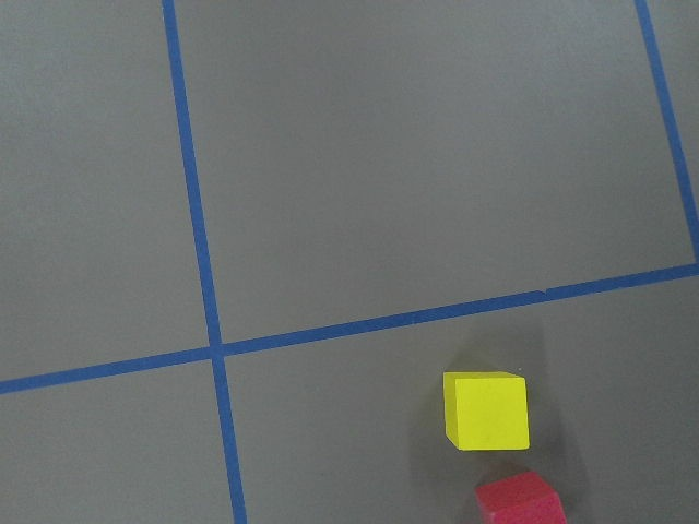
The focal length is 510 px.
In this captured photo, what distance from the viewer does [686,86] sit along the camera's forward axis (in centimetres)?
42.7

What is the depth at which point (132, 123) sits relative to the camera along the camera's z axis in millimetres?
429

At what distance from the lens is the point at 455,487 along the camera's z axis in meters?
0.400

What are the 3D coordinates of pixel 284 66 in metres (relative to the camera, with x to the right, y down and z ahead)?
(-0.055, -0.169, 0.432)

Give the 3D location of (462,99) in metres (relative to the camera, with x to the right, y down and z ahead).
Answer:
(0.095, -0.139, 0.428)

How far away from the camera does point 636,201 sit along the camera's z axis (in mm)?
418

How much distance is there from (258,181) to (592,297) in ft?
0.952

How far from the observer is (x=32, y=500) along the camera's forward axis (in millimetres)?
402

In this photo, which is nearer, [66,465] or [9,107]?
[66,465]

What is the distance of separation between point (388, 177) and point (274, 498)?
274 millimetres

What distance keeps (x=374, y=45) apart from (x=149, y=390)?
13.49 inches

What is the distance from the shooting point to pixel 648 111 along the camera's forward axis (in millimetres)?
425

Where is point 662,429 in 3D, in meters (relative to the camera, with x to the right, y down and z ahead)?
(0.249, 0.132, 0.402)

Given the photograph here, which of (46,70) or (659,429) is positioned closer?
(659,429)

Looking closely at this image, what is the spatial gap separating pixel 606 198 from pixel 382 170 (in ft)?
0.611

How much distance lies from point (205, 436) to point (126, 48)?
333mm

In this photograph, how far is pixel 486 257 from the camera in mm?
415

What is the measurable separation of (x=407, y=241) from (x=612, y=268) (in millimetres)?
168

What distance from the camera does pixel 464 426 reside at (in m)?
0.352

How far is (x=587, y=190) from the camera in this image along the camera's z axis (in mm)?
420
